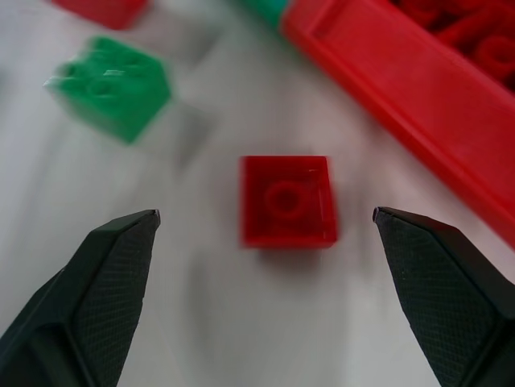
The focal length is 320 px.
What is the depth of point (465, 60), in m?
0.094
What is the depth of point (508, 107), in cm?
9.0
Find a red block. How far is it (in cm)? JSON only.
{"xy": [288, 210], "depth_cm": 11.8}
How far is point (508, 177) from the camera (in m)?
0.094
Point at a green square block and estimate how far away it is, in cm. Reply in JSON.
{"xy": [115, 88], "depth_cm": 11.8}
